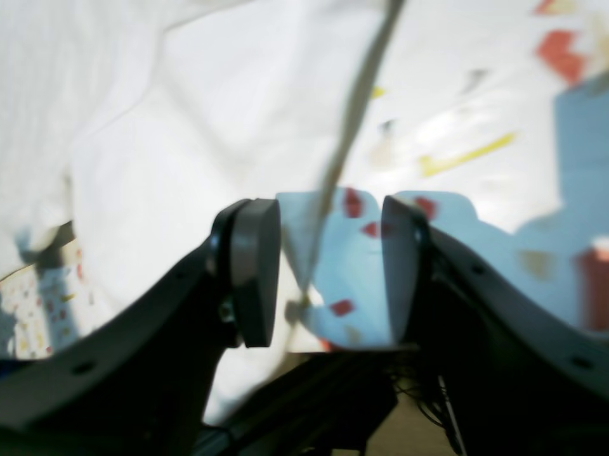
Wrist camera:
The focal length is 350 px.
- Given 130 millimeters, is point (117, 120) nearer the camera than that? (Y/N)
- N
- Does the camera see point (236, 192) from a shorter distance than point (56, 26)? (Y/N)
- Y
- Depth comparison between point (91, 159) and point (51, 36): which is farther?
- point (51, 36)
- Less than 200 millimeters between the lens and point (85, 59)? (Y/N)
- N
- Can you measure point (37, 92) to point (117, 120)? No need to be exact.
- 167 millimeters
